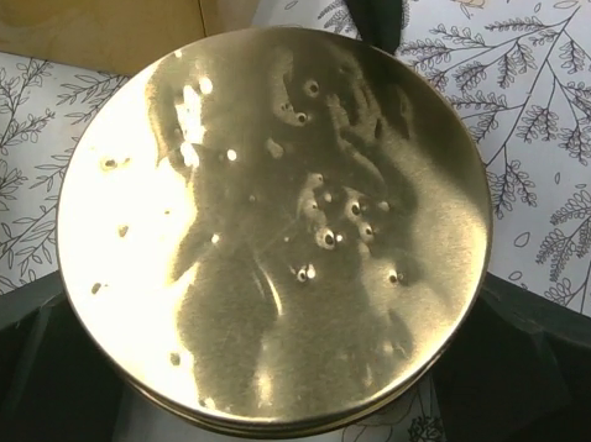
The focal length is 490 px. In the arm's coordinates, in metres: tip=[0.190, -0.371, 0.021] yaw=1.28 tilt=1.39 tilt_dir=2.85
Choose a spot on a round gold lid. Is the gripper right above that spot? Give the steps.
Round gold lid: pixel (268, 226)
Going straight down, the gripper lands at: (278, 245)
Offset right in the image ≈ -0.002 m
Offset up in the image ≈ -0.020 m (as if seen from straight overhead; perspective puts the point's pixel above the landing spot)
Image right, in the arm's axes = (cos(yaw), sin(yaw)) = (cos(1.28), sin(1.28)) = (0.287, 0.958)
Image up, in the arm's axes = (-sin(yaw), cos(yaw)) = (-0.958, 0.287)
Move = offset right * image right + offset up * image up = -0.002 * (0.287, 0.958) + (-0.020) * (-0.958, 0.287) = (0.019, -0.008) m
Target = tip + move = (0.190, -0.371) + (0.019, -0.008) = (0.209, -0.379) m
Length of the move = sqrt(0.019^2 + (-0.008)^2) = 0.021 m
Lined up (within 0.02 m)? 0.021 >= 0.02, so no
